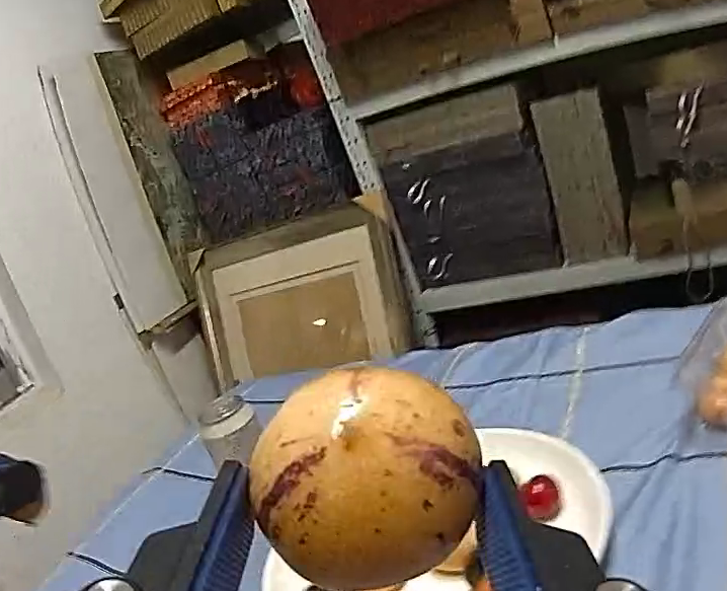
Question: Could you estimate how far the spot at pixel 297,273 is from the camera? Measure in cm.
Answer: The spot at pixel 297,273 sits about 162.3 centimetres away.

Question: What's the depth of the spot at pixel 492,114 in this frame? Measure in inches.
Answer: Around 54.2 inches.

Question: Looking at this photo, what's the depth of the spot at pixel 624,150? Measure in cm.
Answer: The depth is 142.7 centimetres.

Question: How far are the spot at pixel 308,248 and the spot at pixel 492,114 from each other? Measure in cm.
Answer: Estimated: 57.6 centimetres.

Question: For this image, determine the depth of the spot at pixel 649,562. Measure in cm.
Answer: Looks like 35.6 centimetres.

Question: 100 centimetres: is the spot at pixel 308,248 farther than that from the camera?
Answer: yes

